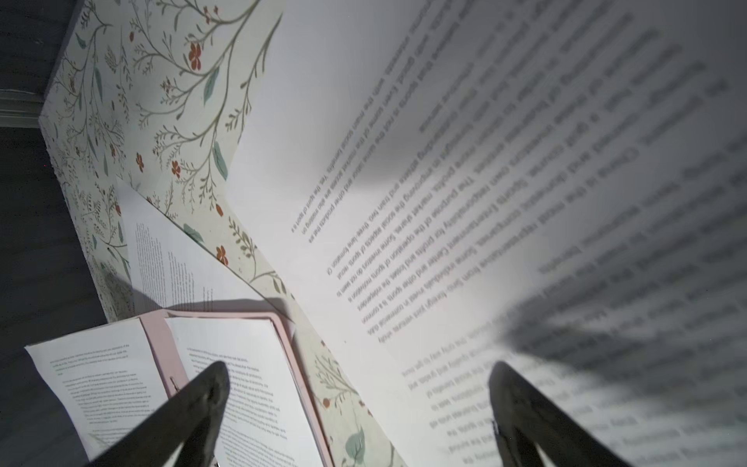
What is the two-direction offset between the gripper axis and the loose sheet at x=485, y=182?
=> 0.046m to the right, then 0.059m up.
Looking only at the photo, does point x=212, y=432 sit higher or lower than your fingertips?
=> Lower.
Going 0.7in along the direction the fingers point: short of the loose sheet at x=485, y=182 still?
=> Yep.
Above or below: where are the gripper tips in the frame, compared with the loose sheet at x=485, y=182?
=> Below.
